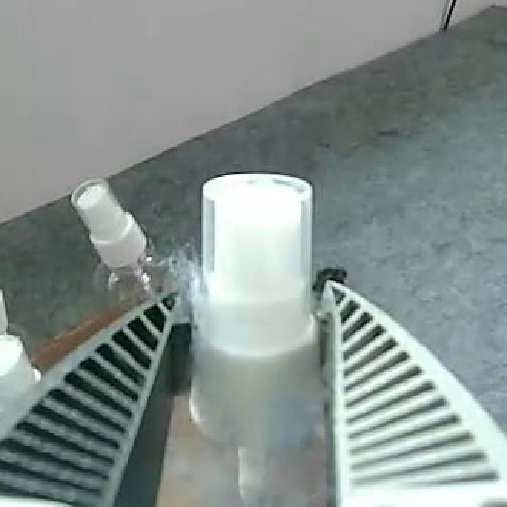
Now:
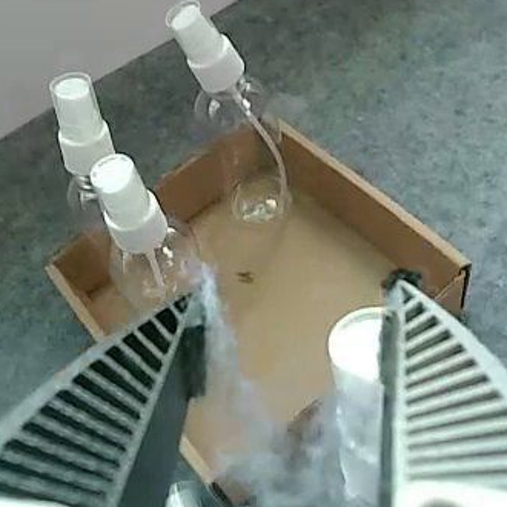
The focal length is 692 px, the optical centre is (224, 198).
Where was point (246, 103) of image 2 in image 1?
[146, 278]
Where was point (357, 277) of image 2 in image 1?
hidden
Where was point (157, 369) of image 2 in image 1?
on the gripper
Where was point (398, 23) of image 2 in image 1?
hidden
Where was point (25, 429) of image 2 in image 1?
on the gripper
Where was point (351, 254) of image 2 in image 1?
hidden
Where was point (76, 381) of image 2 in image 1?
on the gripper
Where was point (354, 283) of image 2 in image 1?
hidden
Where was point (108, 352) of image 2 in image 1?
on the gripper
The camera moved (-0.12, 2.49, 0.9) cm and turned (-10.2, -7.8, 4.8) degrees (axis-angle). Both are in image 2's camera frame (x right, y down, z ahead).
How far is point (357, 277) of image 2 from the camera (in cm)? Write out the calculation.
In image 1: hidden, so can't triangulate
Estimated depth ≈ 36.4 cm
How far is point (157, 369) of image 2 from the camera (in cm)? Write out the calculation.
In image 1: it moves with the camera, so can't triangulate
Estimated depth ≈ 11.6 cm
